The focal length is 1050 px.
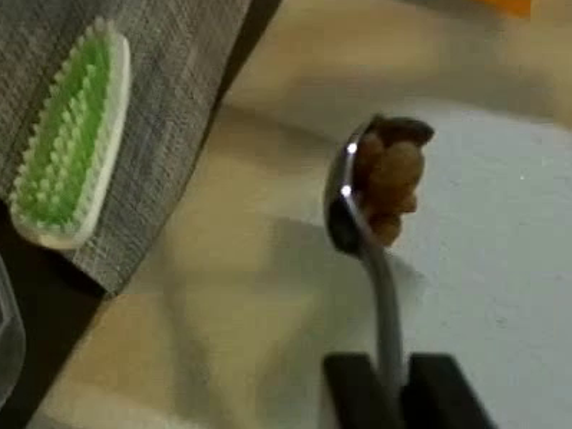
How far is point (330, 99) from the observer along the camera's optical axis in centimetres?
70.8

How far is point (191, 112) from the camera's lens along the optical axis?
0.641m

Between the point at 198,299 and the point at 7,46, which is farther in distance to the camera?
the point at 198,299

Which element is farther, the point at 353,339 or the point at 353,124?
the point at 353,124

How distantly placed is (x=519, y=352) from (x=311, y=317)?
0.373ft

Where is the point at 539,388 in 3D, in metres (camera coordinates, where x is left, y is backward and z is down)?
(-0.132, -0.558, 0.092)

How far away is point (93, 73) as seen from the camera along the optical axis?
467mm

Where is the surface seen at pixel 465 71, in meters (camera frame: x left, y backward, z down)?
(-0.116, -0.718, -0.093)

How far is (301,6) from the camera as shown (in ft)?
2.529

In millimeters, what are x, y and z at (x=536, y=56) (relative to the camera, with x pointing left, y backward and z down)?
(-162, -719, -102)

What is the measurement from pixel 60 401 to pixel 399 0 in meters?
0.380

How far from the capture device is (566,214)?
2.077 ft

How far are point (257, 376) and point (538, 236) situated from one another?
0.186 m

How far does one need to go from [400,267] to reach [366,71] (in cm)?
16.7

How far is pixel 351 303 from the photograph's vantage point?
0.598 m

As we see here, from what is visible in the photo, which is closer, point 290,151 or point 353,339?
point 353,339

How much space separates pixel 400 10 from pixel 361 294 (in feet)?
0.809

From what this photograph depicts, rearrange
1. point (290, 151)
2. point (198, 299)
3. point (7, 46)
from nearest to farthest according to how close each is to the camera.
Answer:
point (7, 46)
point (198, 299)
point (290, 151)

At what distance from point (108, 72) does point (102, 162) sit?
40 millimetres

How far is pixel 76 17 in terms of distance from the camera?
1.602ft

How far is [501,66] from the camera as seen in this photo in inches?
28.21

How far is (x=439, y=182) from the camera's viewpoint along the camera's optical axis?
2.157ft

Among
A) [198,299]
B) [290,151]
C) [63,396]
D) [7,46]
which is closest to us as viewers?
[7,46]
